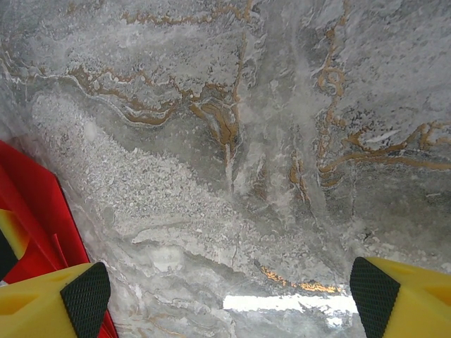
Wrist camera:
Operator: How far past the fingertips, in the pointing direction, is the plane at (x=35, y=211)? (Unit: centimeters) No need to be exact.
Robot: about 10cm
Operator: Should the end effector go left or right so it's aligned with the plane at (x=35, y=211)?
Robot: left
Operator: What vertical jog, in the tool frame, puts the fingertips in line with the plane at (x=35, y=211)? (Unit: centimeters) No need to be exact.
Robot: 4cm down
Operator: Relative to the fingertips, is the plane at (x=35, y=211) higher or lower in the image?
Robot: higher
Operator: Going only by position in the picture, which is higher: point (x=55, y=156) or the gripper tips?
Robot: point (x=55, y=156)
